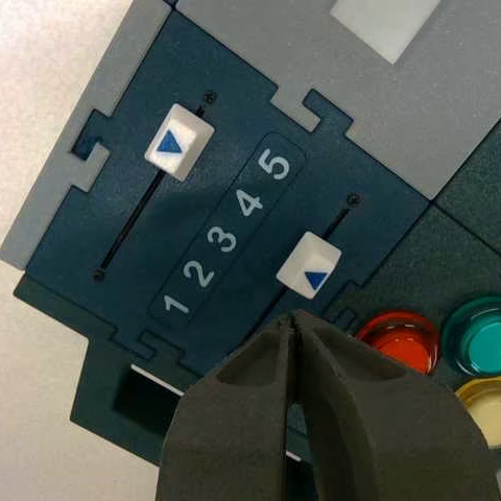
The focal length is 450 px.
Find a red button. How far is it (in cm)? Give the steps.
Location: (400, 333)
Edge pixels: (372, 318), (436, 352)
Span in the image = √((436 - 372)² + (352 - 318)²) = 72 px
Physical span ≈ 2.6 cm
Depth = focal length × physical span / span in the image = 450 × 2.6 / 72 = 16.2 cm
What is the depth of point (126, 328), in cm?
16.2
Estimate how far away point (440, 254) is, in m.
0.154
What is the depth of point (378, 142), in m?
0.142
